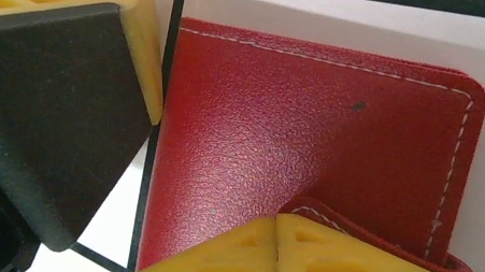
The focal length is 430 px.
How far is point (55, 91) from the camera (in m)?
0.080
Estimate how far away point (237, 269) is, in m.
0.070
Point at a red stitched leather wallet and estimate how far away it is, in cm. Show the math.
Pixel: (311, 133)
Edges: (159, 143), (468, 172)
Size in pixels = √((468 - 159)² + (172 - 143)²) = 310 px
True size ≈ 8.0 cm
Distance from the camera = focal length × true size / size in pixels = 430 × 8.0 / 310 = 11.1 cm
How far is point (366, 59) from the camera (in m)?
0.096
